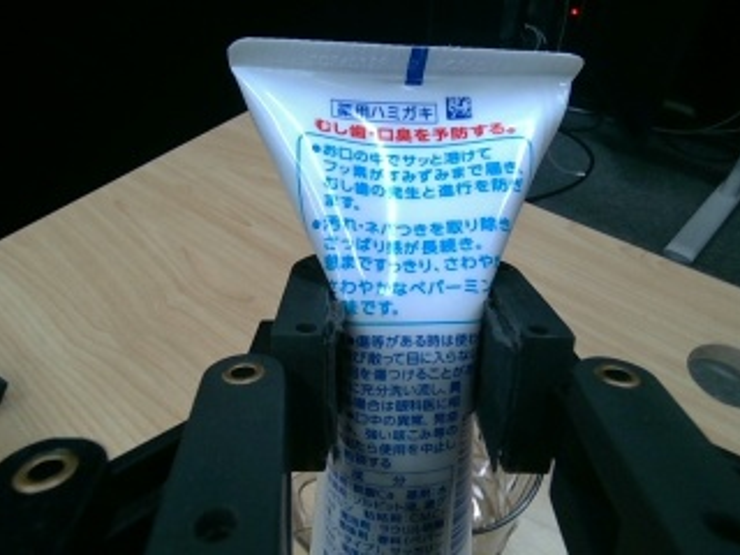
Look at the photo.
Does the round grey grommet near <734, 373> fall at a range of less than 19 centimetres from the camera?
No
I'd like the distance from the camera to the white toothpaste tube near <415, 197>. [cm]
The camera is 8.5 centimetres from the white toothpaste tube near <415, 197>.
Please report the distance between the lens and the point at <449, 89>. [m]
Depth: 0.084 metres.
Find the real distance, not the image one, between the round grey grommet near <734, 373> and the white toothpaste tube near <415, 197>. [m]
It's about 0.351 metres.
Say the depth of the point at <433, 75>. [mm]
Somewhere near 83 millimetres.
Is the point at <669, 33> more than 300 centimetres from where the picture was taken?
No
